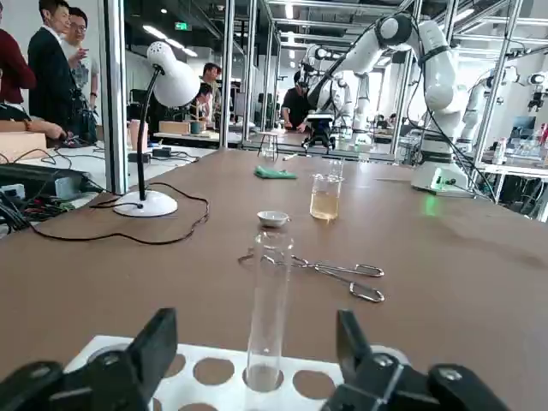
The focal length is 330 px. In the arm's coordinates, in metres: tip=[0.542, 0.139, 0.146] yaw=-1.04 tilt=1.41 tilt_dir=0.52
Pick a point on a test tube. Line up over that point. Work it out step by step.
Test tube: at (272, 246)
Spot straight below the gripper: (253, 399)
Offset right in the image: about 0.005 m
Offset up in the image: about 0.034 m
Image right, in the arm's axes = (cos(yaw), sin(yaw)) = (cos(-1.04), sin(-1.04)) = (0.506, -0.862)
Image up, in the arm's axes = (-sin(yaw), cos(yaw)) = (0.862, 0.506)
Move = offset right * image right + offset up * image up = 0.005 * (0.506, -0.862) + 0.034 * (0.862, 0.506) = (0.032, 0.013) m
Target = tip + move = (0.542, 0.139) + (0.032, 0.013) = (0.574, 0.152) m
Distance to move = sqrt(0.032^2 + 0.013^2) = 0.035 m
Already lined up (within 0.02 m)? 0.035 >= 0.02, so no
